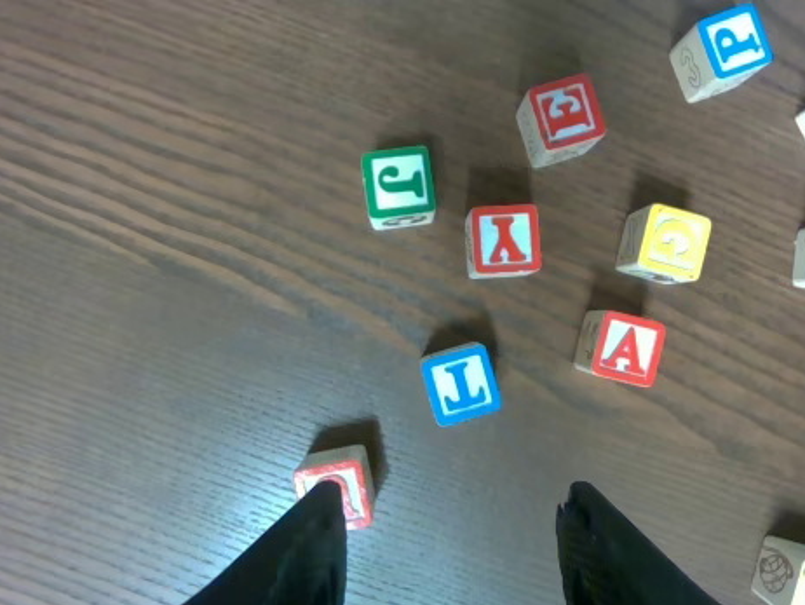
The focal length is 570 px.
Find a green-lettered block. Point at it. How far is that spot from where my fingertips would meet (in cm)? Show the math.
Where the fingertips would meet: pixel (442, 514), depth ~ 9.5 cm
Green-lettered block: pixel (396, 168), depth ~ 25.1 cm
Ahead = object depth - fingertip depth = 25.1 - 9.5 = 15.6 cm
Right of the fingertips ~ -2.2 cm
Down from the fingertips ~ -9.8 cm
Straight-line distance = sqrt(ahead**2 + right**2 + down**2) = sqrt(15.6**2 + (-2.2)**2 + (-9.8)**2) = 18.6 cm
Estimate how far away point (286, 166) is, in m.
0.278
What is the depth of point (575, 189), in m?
0.288
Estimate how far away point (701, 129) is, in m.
0.293
